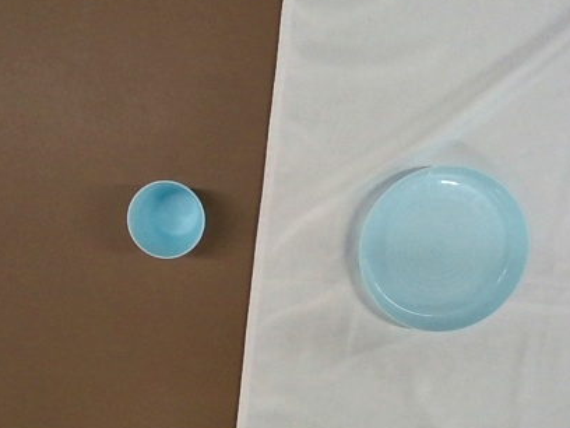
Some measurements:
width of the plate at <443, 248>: 188 millimeters.
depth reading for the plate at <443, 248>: 604 millimeters.
